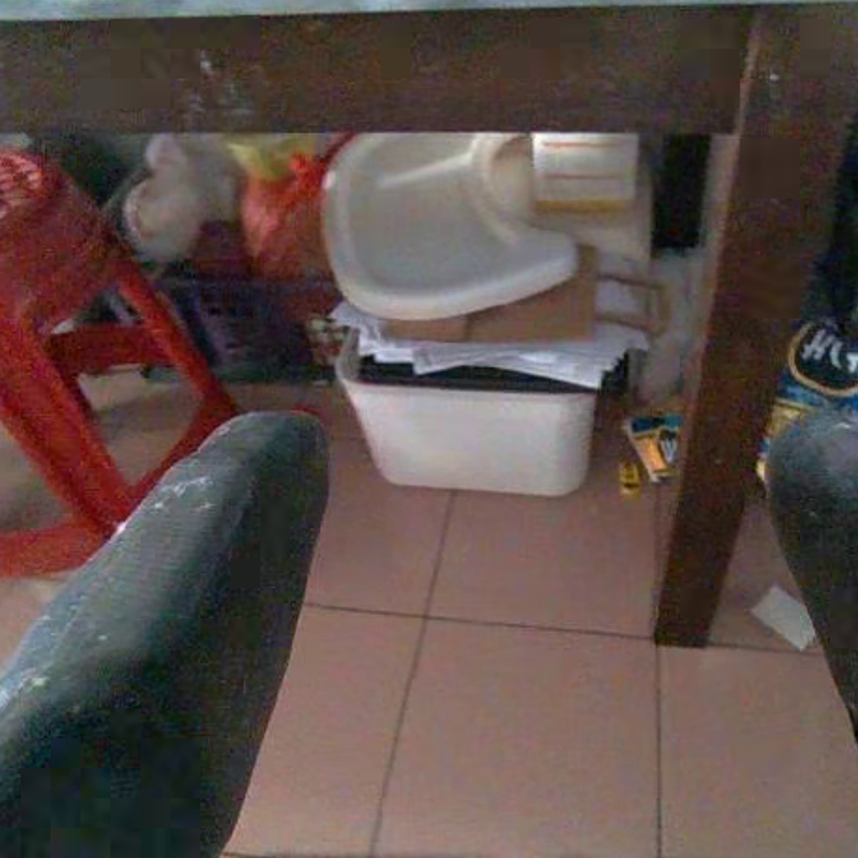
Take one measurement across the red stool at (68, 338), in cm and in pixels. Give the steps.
Physical span ≈ 45.9 cm
Edge pixels: (68, 178), (68, 566)
Apparent span = 566 - 178 = 388 px
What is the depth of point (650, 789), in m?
0.778
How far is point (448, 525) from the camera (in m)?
1.010
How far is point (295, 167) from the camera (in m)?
1.041
